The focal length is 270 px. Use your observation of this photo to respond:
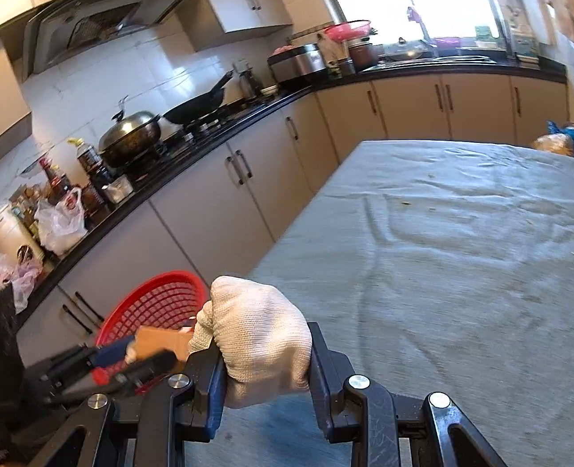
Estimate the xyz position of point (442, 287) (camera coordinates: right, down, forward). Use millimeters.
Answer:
(146, 47, 221)

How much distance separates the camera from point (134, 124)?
0.90 metres

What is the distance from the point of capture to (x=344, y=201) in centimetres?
39.2

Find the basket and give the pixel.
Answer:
[149, 302]

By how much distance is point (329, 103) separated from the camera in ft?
4.78

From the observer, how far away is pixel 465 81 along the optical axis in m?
0.95

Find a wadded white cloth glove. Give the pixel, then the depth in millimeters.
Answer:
(256, 337), 95 millimeters

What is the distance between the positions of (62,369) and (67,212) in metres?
0.68

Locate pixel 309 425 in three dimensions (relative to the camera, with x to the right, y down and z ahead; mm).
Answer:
(20, 139, 162)

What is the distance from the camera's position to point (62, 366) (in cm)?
14.7

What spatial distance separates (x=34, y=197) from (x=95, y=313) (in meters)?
0.52

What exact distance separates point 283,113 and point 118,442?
54.30 inches

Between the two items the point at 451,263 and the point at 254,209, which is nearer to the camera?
the point at 451,263

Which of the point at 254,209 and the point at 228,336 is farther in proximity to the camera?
the point at 254,209

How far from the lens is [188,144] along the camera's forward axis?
1.01 m

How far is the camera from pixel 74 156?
94.4 centimetres

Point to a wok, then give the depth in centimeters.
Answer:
[199, 106], 109.4 centimeters

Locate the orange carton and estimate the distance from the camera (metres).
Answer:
[159,342], 0.192 metres

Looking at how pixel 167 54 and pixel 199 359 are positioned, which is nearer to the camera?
pixel 199 359

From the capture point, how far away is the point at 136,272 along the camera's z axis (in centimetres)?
76.1

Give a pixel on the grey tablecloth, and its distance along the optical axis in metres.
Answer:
[470, 262], 0.229 metres

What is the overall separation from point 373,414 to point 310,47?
173.1 cm
